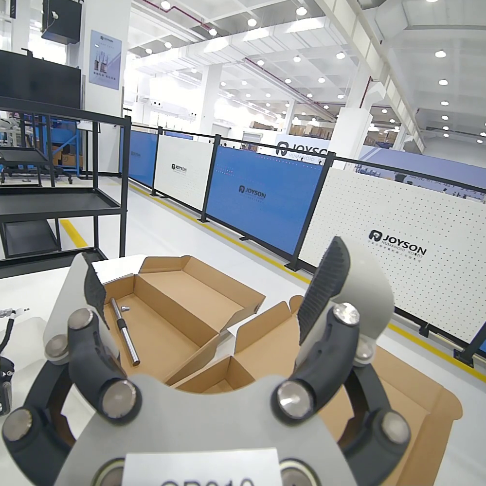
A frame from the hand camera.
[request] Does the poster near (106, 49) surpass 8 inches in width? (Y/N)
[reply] Y
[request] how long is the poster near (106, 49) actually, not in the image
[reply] ~55.2 centimeters
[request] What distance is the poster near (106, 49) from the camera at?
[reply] ~250.6 centimeters
